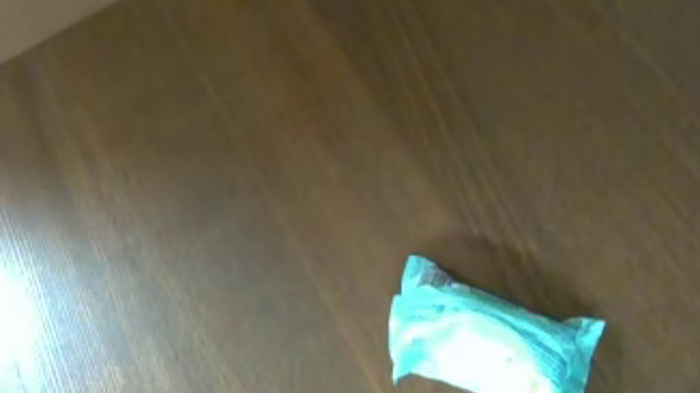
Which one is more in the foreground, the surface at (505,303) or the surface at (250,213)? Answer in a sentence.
Checking the surface at (505,303) against the surface at (250,213), the one with less depth is the surface at (505,303).

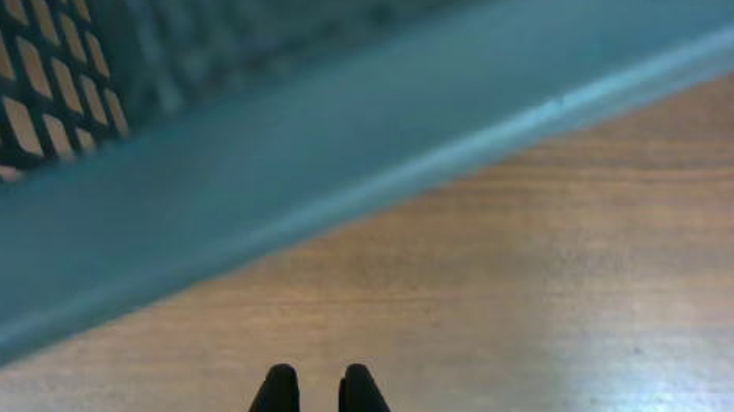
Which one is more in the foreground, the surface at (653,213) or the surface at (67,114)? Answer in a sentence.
Checking the surface at (653,213) against the surface at (67,114), the one with less depth is the surface at (67,114).

